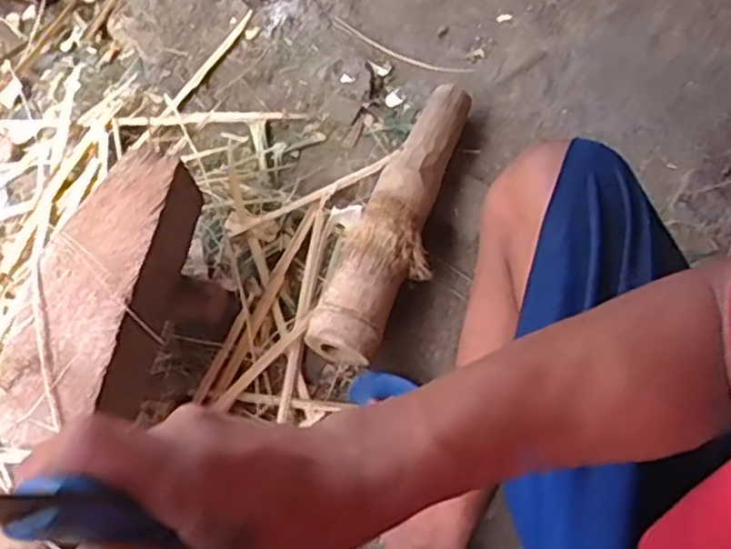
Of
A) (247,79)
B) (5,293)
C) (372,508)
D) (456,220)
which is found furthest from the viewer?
(247,79)

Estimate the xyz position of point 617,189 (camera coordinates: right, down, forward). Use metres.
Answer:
(0.184, -0.062, 0.524)

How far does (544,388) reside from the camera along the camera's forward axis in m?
0.342

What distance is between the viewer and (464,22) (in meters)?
1.196

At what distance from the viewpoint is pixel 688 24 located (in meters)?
1.172

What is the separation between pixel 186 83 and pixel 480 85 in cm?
44.5

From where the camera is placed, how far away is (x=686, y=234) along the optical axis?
953mm

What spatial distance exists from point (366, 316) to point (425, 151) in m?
0.262

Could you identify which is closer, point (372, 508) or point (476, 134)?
point (372, 508)

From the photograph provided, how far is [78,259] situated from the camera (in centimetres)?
71.2

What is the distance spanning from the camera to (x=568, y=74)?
42.49 inches

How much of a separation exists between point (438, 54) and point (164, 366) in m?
0.656

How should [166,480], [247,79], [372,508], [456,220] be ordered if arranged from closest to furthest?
[166,480]
[372,508]
[456,220]
[247,79]

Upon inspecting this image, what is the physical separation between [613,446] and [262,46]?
3.064ft

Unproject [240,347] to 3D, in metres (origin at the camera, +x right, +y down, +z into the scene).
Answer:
(-0.148, 0.087, 0.851)

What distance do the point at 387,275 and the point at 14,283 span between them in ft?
1.506

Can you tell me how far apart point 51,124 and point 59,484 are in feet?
2.946

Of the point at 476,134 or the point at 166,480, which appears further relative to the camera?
the point at 476,134

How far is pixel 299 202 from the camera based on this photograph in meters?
0.948

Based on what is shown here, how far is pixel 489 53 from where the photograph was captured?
1143mm

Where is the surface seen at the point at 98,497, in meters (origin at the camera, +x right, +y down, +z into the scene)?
(-0.090, 0.075, 0.241)

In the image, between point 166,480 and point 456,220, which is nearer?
point 166,480

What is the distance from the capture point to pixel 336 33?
3.762ft
